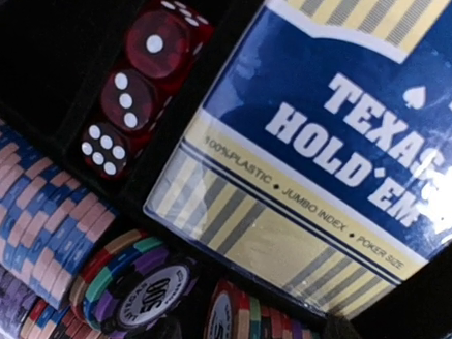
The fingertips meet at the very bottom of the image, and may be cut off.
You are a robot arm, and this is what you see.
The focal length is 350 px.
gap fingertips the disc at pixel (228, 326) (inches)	0.3
